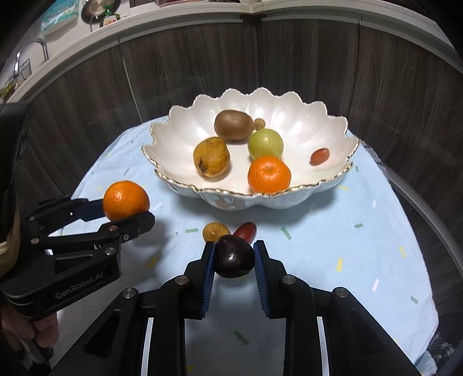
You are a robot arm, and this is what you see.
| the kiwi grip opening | 63 mm |
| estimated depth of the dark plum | 103 mm |
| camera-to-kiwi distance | 252 mm |
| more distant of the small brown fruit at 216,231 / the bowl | the bowl |
